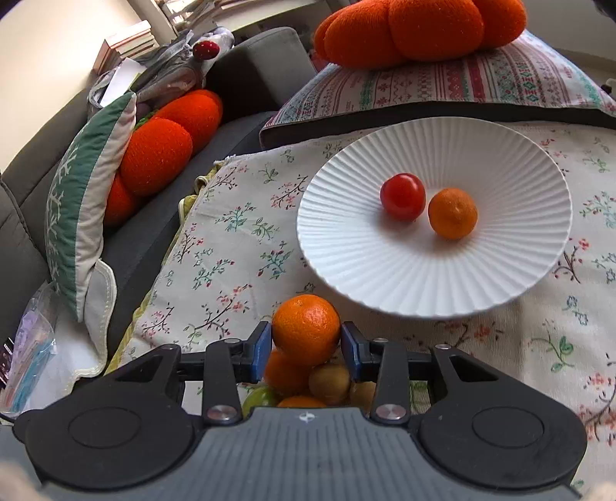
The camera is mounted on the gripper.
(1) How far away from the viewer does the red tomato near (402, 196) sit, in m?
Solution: 0.209 m
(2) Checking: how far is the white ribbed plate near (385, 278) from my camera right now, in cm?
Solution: 17.5 cm
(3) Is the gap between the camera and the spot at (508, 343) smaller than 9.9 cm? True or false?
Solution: False
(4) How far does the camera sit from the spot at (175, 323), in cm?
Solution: 28.2 cm
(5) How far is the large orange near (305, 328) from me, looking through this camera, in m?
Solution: 0.131 m
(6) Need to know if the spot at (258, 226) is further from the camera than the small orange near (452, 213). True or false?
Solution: True
